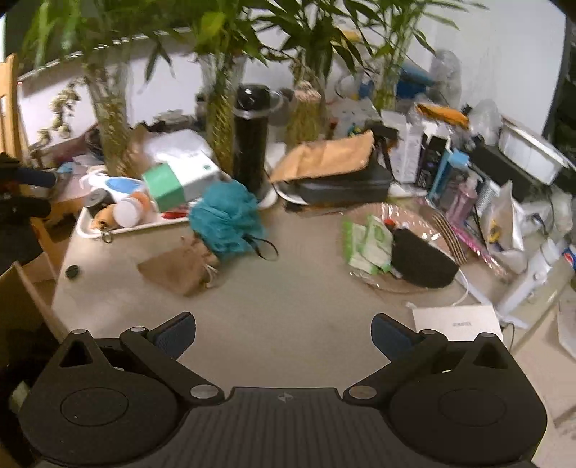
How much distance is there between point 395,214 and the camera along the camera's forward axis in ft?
1.724

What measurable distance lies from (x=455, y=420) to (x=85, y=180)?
0.728m

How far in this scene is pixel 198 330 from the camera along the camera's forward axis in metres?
0.340

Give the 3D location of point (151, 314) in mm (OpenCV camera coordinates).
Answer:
(-188, 92, 345)

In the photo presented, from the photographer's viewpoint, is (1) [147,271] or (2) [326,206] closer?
(1) [147,271]

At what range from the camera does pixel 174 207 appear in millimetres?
459

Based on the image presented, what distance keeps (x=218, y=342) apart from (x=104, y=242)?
0.299 m

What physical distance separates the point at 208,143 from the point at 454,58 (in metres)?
1.283

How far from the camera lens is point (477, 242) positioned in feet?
1.541

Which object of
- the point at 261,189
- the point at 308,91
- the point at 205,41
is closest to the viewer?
the point at 205,41

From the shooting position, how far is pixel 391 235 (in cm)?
46.1

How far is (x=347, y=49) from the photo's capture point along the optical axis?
51.4 cm

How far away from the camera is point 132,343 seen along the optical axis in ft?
0.244

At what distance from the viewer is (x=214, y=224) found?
38.8 cm

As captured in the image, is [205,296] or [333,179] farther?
[333,179]

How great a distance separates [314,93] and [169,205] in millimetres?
334

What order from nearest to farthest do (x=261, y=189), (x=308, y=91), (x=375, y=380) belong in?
1. (x=375, y=380)
2. (x=308, y=91)
3. (x=261, y=189)

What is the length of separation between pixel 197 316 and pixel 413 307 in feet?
1.057

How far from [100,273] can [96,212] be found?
15.2 centimetres

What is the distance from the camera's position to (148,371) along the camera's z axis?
6.3cm

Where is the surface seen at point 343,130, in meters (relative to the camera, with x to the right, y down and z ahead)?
(0.162, -0.326, 0.669)

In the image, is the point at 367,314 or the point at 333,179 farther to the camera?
the point at 333,179

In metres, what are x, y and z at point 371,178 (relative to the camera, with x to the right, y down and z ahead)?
(0.175, -0.144, 0.510)
